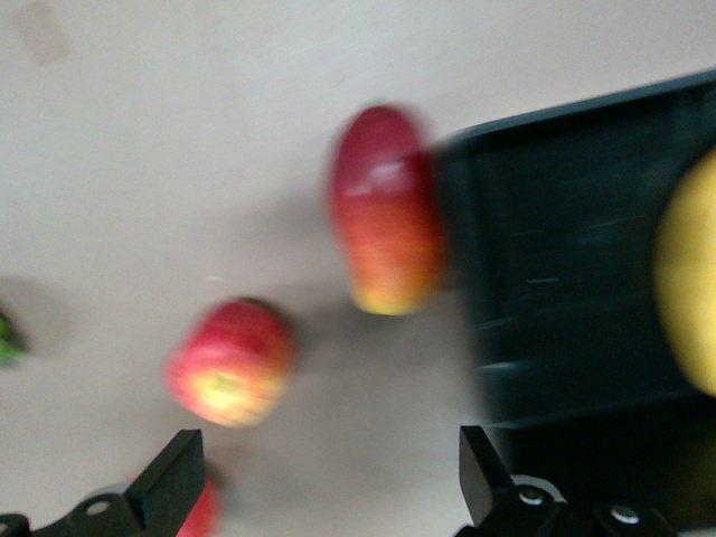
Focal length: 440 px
Report the longest visible dimension of the mango.
=> 0.112 m
How far off is the banana from whoever took this picture?
=> 0.269 m
Grasp planning: width of the mango?
=> 0.057 m
What's the camera depth reading for the box?
=> 0.283 m
